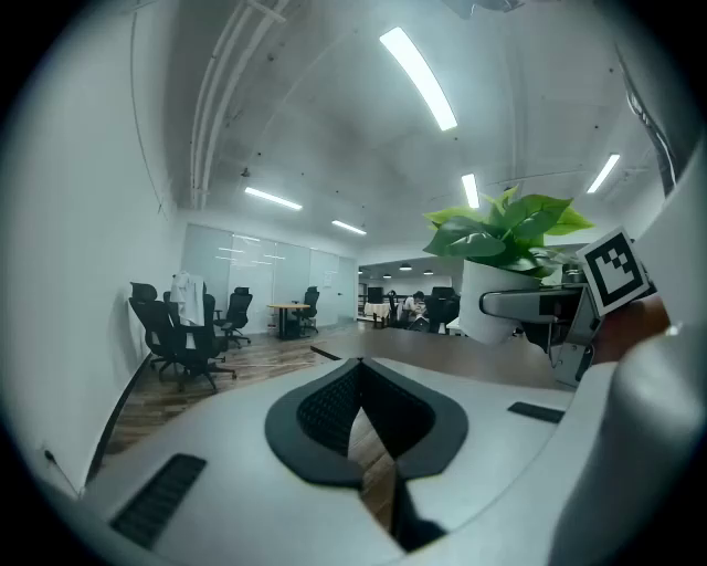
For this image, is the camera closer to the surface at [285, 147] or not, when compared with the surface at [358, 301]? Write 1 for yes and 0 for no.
1
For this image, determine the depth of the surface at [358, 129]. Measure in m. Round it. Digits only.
2.1
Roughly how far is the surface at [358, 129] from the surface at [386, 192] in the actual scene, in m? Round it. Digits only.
1.9
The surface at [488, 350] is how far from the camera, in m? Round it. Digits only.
0.7
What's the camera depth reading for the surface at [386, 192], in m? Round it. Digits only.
3.8
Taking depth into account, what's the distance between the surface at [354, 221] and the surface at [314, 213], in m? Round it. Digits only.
1.3
